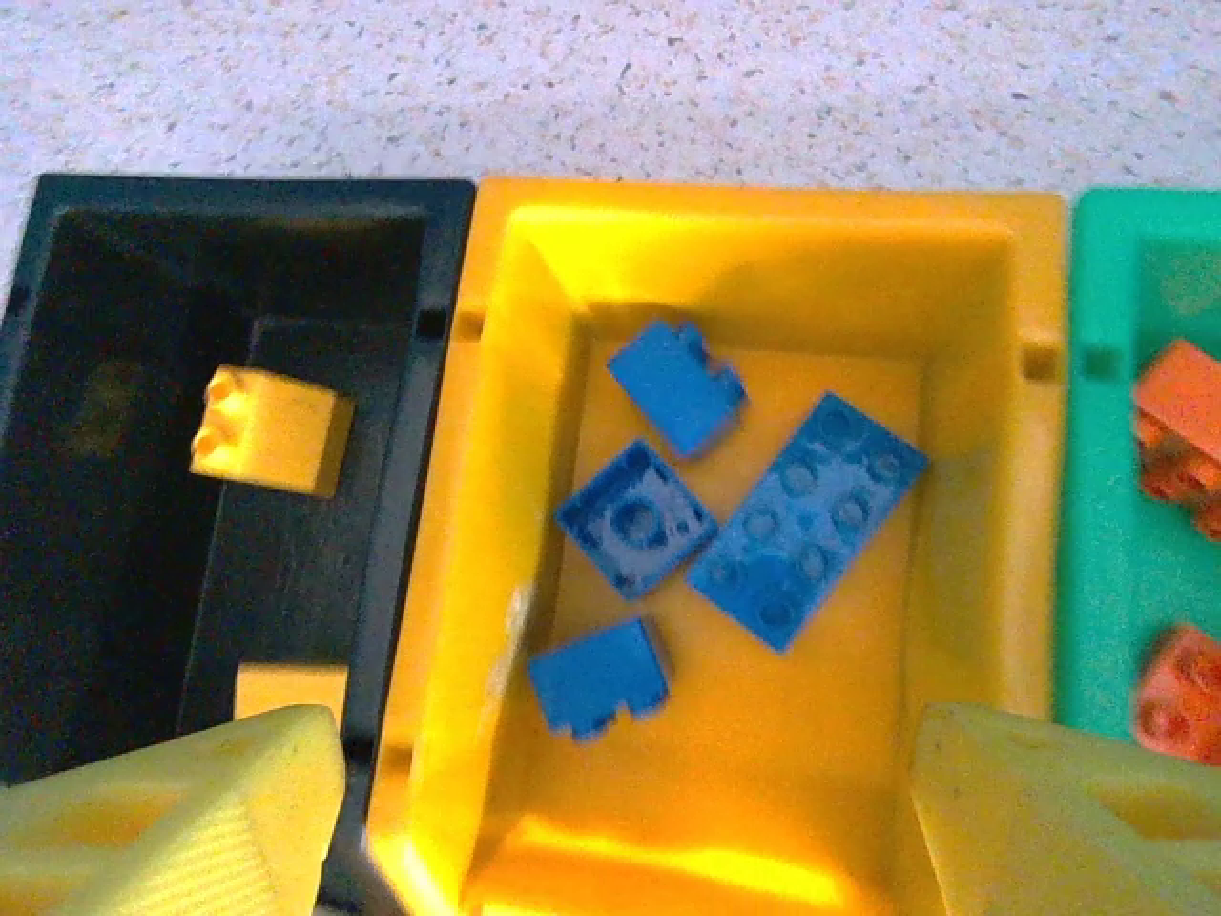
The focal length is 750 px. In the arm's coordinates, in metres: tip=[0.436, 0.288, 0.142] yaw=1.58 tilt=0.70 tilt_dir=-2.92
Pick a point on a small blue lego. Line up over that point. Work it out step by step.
Small blue lego: pixel (777, 558)
Where the gripper would land: (700, 680)
Gap right in the image ≈ 0.022 m
Gap up in the image ≈ 0.032 m
Image right, in the arm's axes = (cos(yaw), sin(yaw)) = (cos(1.58), sin(1.58)) = (-0.009, 1.000)
Image up, in the arm's axes = (-sin(yaw), cos(yaw)) = (-1.000, -0.009)
Move = gap right × image right + gap up × image up = 0.022 × (-0.009, 1.000) + 0.032 × (-1.000, -0.009) = (-0.032, 0.022) m
Target = tip + move = (0.436, 0.288) + (-0.032, 0.022) = (0.404, 0.310) m
Distance to move = √((-0.032)² + 0.022²) = 0.039 m
Lined up already (within 0.02 m)? 0.039 ≥ 0.02, so no
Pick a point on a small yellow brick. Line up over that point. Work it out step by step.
Small yellow brick: pixel (273, 430)
Where the gripper would land: (700, 680)
Gap right in the image ≈ -0.122 m
Gap up in the image ≈ 0.073 m
Image right, in the arm's axes = (cos(yaw), sin(yaw)) = (cos(1.58), sin(1.58)) = (-0.009, 1.000)
Image up, in the arm's axes = (-sin(yaw), cos(yaw)) = (-1.000, -0.009)
Move = gap right × image right + gap up × image up = -0.122 × (-0.009, 1.000) + 0.073 × (-1.000, -0.009) = (-0.072, -0.123) m
Target = tip + move = (0.436, 0.288) + (-0.072, -0.123) = (0.364, 0.165) m
Distance to move = √((-0.072)² + (-0.123)²) = 0.143 m
Lined up already (within 0.02 m)? 0.143 ≥ 0.02, so no
